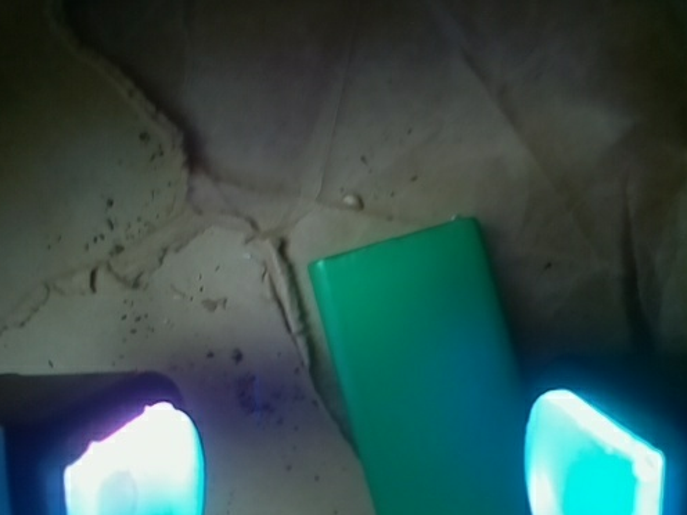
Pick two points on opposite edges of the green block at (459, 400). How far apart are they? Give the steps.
Actual size ≈ 3.2 cm
Edge pixels: (352, 430), (520, 384)
Size in the image = √((520 − 352)² + (430 − 384)²) = 174 px
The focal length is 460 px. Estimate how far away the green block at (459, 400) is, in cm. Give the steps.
Distance = focal length × actual size ÷ size in the image = 460 × 3.2 ÷ 174 = 8.5 cm
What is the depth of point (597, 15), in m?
0.09
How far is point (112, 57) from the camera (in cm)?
9.4
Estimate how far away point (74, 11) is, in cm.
9.3
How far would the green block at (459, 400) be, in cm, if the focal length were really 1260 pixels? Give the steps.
Distance = focal length × actual size ÷ size in the image = 1260 × 3.2 ÷ 174 = 23.2 cm
